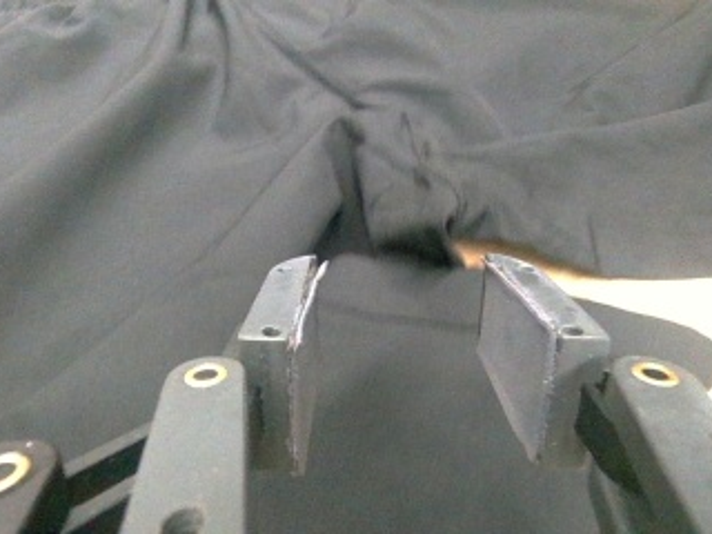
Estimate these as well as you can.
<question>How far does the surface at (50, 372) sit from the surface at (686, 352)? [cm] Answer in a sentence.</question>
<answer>I'd say 21.5 centimeters.</answer>
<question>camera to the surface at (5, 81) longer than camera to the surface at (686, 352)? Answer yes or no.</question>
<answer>Yes</answer>
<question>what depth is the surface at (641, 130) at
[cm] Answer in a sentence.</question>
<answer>That's 23.5 centimeters.</answer>
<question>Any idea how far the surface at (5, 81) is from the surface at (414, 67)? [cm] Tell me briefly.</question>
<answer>Somewhere around 21.9 centimeters.</answer>
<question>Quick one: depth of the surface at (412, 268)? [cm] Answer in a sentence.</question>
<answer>The surface at (412, 268) sits about 19.0 centimeters away.</answer>
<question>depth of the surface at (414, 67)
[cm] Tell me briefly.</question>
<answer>Close to 25.5 centimeters.</answer>
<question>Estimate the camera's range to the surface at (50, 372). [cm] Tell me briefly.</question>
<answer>Depth: 16.4 centimeters.</answer>
